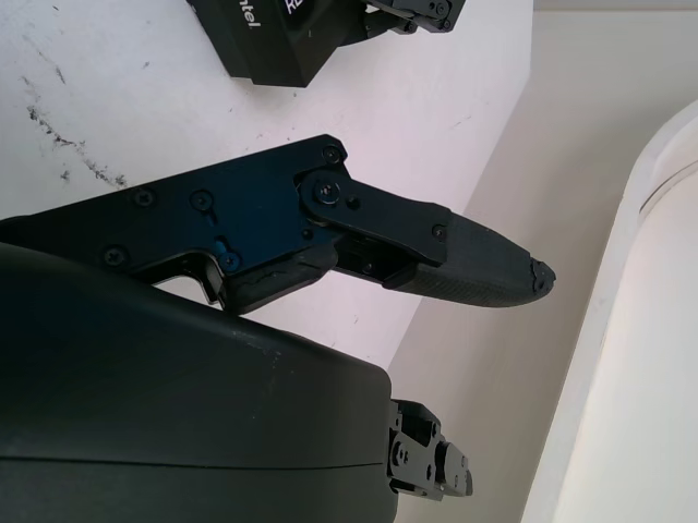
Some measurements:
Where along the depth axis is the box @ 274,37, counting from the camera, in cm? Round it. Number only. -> 24
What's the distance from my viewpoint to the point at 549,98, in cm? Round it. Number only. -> 136
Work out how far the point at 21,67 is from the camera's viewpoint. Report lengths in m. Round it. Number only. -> 0.19
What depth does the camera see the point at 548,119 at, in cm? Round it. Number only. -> 133
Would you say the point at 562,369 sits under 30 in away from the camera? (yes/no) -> No.
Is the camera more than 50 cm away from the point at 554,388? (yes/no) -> Yes.
